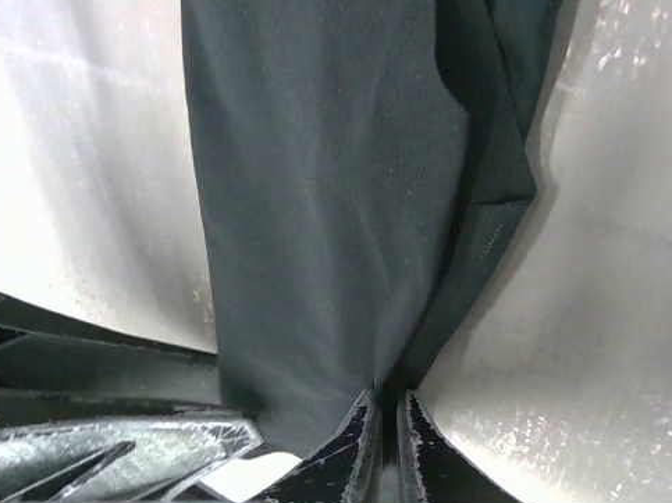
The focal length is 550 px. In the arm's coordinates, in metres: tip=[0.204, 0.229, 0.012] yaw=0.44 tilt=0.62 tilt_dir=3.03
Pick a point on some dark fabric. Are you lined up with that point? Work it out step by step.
Dark fabric: pixel (359, 117)
Going straight down, the gripper lands at: (394, 397)
Offset right in the picture ≈ -0.006 m
Offset up in the picture ≈ 0.074 m
Picture right, in the arm's axes = (cos(yaw), sin(yaw)) = (cos(0.44), sin(0.44)) = (0.905, 0.426)
Picture up, in the arm's axes = (-sin(yaw), cos(yaw)) = (-0.426, 0.905)
Move = offset right * picture right + offset up * picture up = -0.006 * (0.905, 0.426) + 0.074 * (-0.426, 0.905) = (-0.037, 0.064) m
Goal = tip + move = (0.204, 0.229) + (-0.037, 0.064) = (0.167, 0.293) m
Length of the move = sqrt((-0.037)^2 + 0.064^2) = 0.074 m
Lined up (within 0.02 m)? 0.074 >= 0.02, so no
